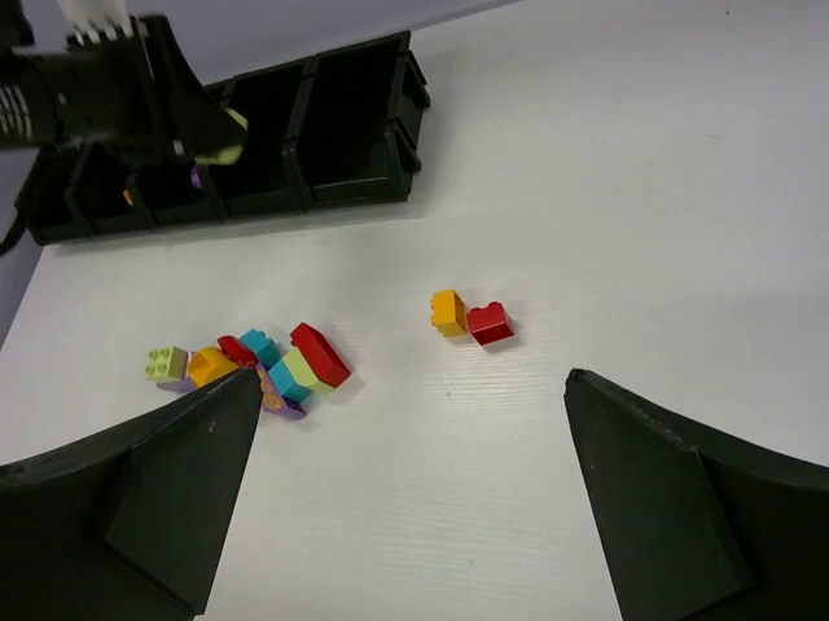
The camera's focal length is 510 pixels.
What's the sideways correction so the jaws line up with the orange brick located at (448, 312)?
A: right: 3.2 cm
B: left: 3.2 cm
A
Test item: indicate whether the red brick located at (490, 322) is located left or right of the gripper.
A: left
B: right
B
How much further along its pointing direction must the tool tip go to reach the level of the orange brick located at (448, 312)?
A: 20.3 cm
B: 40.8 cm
A
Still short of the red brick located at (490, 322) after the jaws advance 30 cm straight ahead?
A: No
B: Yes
A
